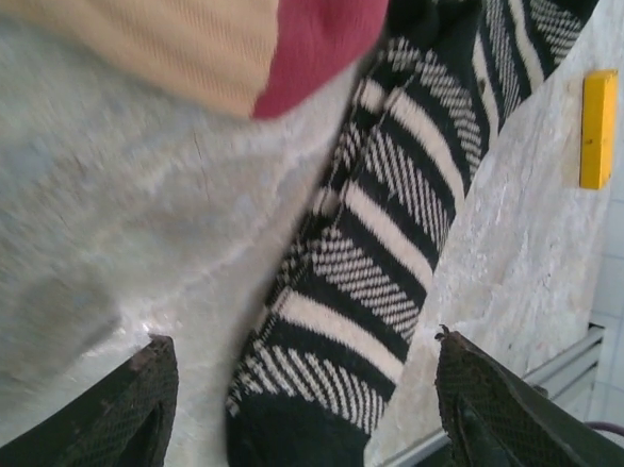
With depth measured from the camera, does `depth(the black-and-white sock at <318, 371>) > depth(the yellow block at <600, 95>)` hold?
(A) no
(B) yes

A

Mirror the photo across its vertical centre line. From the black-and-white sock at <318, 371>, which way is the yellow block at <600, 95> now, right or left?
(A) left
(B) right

A

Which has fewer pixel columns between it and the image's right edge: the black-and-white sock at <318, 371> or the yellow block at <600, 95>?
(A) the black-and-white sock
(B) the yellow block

B

